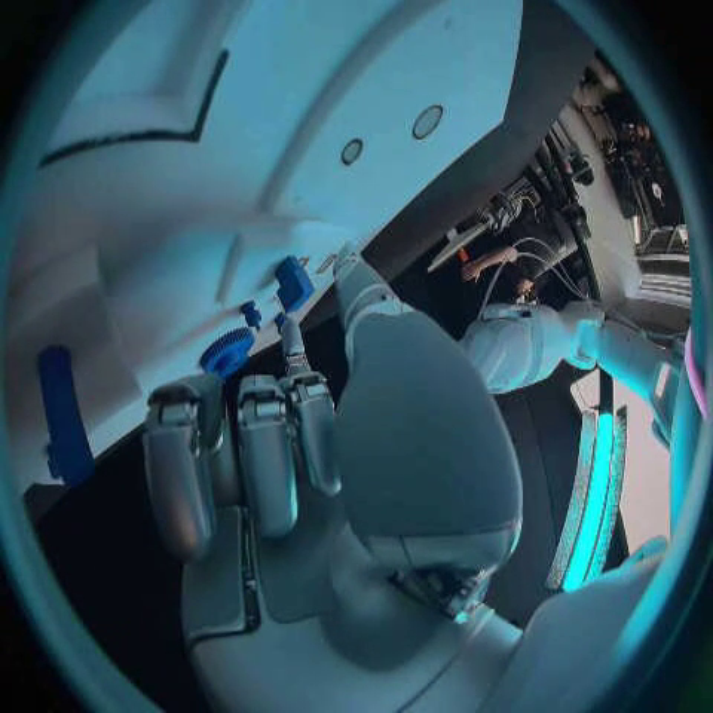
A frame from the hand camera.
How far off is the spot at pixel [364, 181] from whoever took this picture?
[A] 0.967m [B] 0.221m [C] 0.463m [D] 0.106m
D

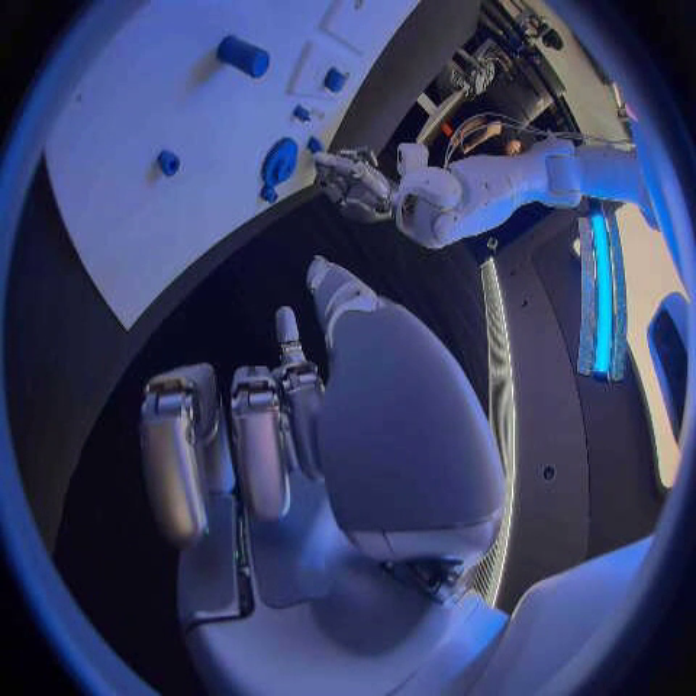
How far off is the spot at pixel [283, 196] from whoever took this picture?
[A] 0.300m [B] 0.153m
A

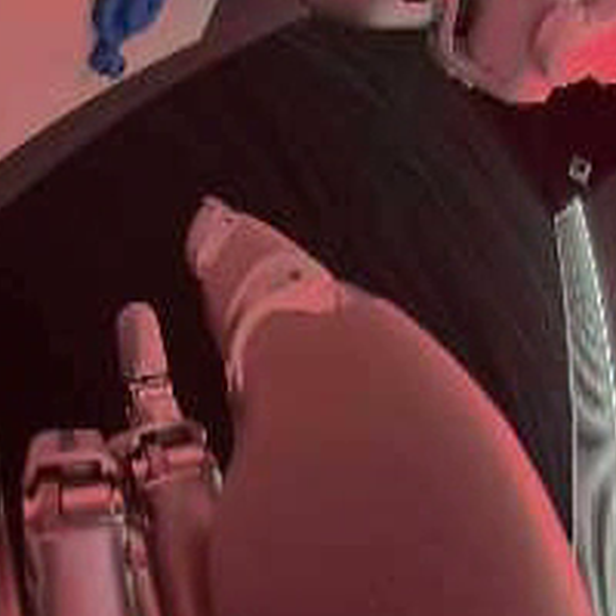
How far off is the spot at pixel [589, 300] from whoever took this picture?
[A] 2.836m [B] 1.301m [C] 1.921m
C

